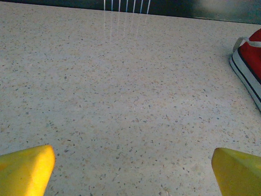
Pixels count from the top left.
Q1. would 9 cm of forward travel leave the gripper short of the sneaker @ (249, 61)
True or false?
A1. true

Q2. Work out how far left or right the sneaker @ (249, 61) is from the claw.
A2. 19.3 cm right

